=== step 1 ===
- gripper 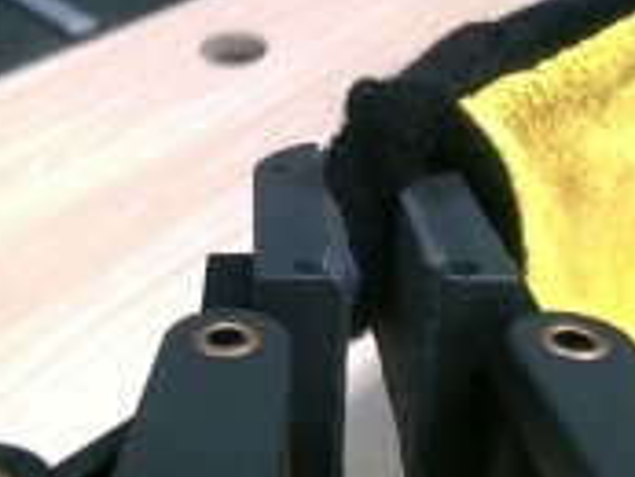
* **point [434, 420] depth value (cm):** 8.1
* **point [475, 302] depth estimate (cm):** 7.8
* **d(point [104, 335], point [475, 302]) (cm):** 30.9
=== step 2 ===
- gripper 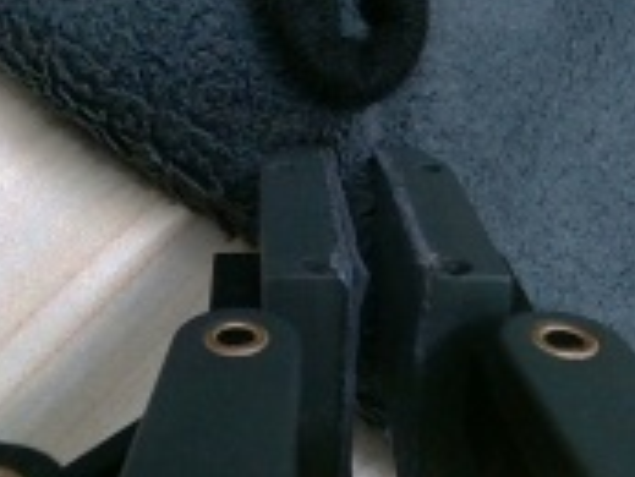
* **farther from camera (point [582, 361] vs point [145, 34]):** point [145, 34]
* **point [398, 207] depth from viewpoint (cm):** 8.7
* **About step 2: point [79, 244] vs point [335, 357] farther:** point [79, 244]
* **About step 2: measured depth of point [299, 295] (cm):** 7.3
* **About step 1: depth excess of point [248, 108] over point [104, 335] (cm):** 14.7
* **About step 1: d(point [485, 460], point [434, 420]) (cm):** 0.6
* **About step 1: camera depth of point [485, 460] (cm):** 8.0
